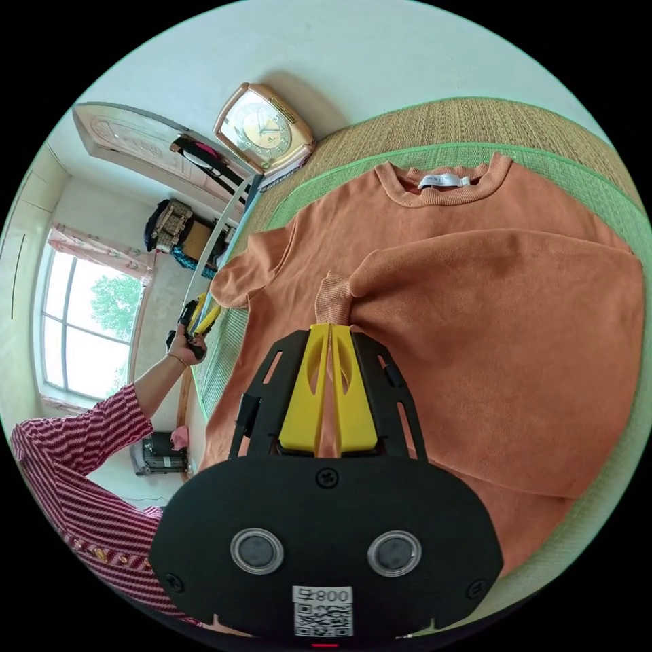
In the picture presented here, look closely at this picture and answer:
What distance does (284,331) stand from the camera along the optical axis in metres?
0.30

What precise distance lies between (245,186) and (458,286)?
992 mm

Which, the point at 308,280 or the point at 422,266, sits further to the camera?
the point at 308,280

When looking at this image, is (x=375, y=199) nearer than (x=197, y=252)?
Yes

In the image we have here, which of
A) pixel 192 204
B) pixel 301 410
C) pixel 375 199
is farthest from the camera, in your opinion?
pixel 192 204

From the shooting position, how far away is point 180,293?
221.3 centimetres

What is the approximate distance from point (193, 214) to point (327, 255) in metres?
2.22

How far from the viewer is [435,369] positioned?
0.15m

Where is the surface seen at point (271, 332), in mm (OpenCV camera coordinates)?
(-103, 2, 330)

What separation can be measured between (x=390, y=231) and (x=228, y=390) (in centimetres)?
40.6

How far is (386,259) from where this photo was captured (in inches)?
6.31

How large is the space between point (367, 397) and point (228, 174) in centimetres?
116.0

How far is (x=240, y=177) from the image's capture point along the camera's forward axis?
0.72 m

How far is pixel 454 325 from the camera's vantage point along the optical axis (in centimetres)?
14.6

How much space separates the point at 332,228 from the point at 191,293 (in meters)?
0.71

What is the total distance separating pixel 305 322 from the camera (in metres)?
0.27

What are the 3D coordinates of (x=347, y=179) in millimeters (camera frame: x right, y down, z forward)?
(37, -300, 306)

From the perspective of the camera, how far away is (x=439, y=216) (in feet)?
0.57

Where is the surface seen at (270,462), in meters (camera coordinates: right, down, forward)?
(-0.017, 0.039, 0.047)

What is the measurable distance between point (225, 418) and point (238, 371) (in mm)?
115

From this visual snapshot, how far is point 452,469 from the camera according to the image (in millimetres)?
113

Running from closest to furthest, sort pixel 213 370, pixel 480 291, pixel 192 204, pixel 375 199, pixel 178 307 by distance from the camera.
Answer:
pixel 480 291 < pixel 375 199 < pixel 213 370 < pixel 192 204 < pixel 178 307

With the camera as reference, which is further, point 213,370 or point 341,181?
point 213,370
